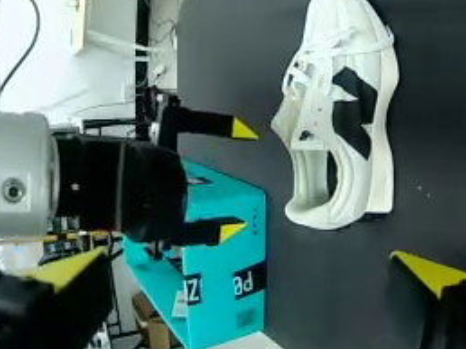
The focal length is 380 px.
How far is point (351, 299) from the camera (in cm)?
47.5
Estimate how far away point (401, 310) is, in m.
0.089
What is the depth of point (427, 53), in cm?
37.4
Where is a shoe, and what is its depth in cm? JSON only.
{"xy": [342, 125], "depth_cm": 39.3}
